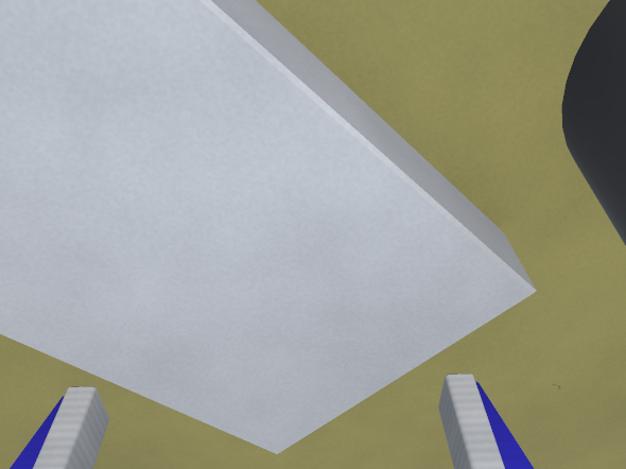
<question>The box located at 208,206 is how far from the camera, in cm? Round it. Write numbers in words.</question>
<answer>Eight centimetres</answer>
<question>Point 611,395 is how far from the camera, in cm? Round it. Write numbers in words.</question>
<answer>Sixteen centimetres</answer>
<question>Point 48,35 is how far from the camera, in cm? Round it. Write numbers in words.</question>
<answer>Seven centimetres</answer>
<question>Point 474,385 is how far from the camera, in cm? Round it. Write numbers in words.</question>
<answer>Eleven centimetres</answer>
<question>Point 607,271 is how far from the camera, in cm? Round it. Write numbers in words.</question>
<answer>Thirteen centimetres</answer>
<question>Point 337,25 is how far from the camera, in cm? Round it. Write numbers in words.</question>
<answer>Nine centimetres</answer>
<question>farther from camera: point 581,316 or point 494,40?</question>
<answer>Point 581,316</answer>
<question>Estimate the true distance between point 337,25 and the box located at 208,206. In cm, please. Round it. Write numbers in words.</question>
<answer>Four centimetres</answer>
